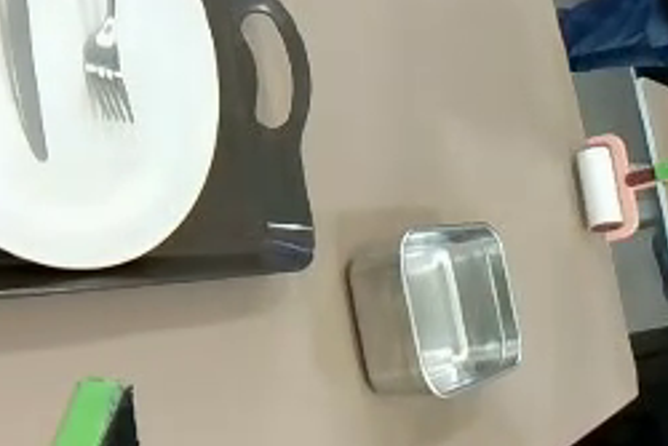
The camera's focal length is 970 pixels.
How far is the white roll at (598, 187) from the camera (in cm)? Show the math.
Real size ≈ 10.5 cm
Opposite edges: (591, 147), (607, 228)
Apparent size = √((607 − 591)² + (228 − 147)²) = 83 px
Depth = focal length × real size / apparent size = 970 × 10.5 / 83 = 122.7 cm
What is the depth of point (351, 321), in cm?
70.4
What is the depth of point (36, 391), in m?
0.45
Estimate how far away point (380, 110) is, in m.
0.82
